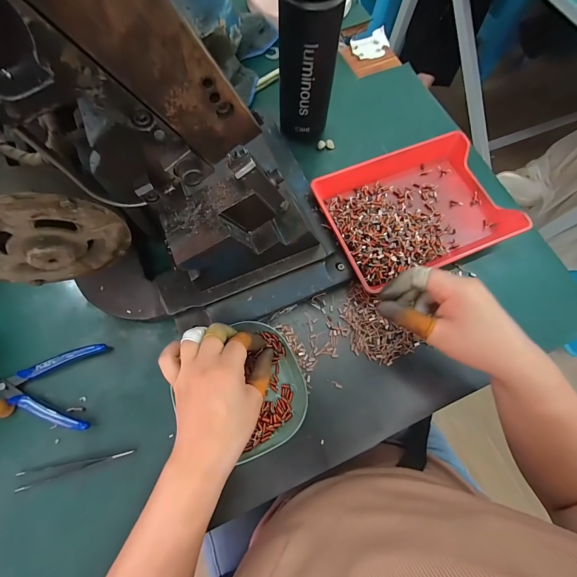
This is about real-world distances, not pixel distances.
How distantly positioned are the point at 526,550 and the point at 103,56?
34.3 centimetres

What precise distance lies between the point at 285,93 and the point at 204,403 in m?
0.402

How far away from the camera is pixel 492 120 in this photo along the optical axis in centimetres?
191.7

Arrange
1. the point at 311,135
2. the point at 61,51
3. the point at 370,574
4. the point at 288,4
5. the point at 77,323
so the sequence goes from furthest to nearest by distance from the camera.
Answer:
the point at 311,135 → the point at 77,323 → the point at 288,4 → the point at 370,574 → the point at 61,51

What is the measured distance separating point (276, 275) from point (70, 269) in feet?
0.699

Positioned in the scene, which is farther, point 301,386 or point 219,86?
point 301,386

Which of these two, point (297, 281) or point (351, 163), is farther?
point (351, 163)

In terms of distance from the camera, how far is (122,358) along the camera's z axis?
335mm

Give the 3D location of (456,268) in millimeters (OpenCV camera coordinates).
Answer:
(226, -27, 383)

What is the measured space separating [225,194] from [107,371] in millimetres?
248

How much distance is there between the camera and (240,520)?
14.47 inches

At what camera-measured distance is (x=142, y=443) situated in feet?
1.031

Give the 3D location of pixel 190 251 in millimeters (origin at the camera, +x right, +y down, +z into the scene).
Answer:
(-88, -33, 254)

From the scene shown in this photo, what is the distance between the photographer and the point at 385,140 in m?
0.449

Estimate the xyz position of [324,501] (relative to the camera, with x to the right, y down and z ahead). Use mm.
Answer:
(33, 198, 264)

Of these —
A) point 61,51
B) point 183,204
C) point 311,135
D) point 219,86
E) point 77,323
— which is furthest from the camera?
point 311,135

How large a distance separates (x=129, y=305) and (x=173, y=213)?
139 mm

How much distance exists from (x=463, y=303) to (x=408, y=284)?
5.1 cm

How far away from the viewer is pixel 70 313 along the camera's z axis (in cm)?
35.3

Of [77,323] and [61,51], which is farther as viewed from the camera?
[77,323]

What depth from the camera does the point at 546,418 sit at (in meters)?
0.243

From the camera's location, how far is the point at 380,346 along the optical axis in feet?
1.131

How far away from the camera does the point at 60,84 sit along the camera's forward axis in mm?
124
